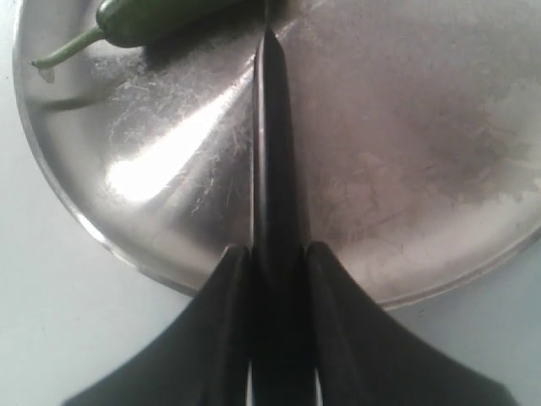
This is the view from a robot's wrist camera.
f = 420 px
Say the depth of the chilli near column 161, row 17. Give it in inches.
Roughly 7 in.
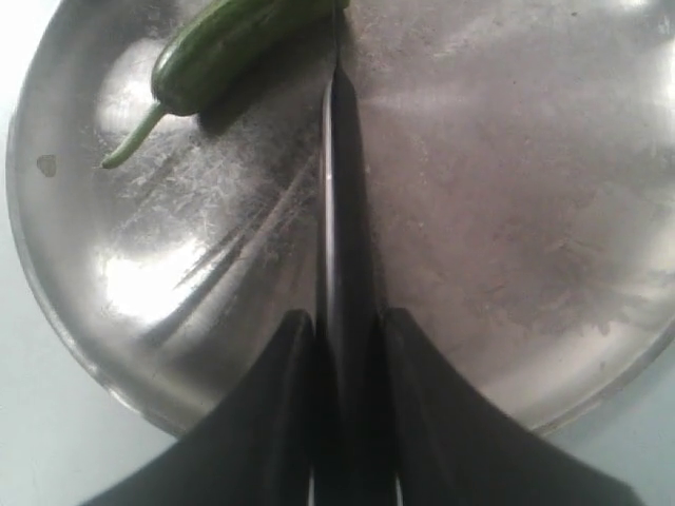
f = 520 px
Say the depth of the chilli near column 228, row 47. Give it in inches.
Roughly 7 in.
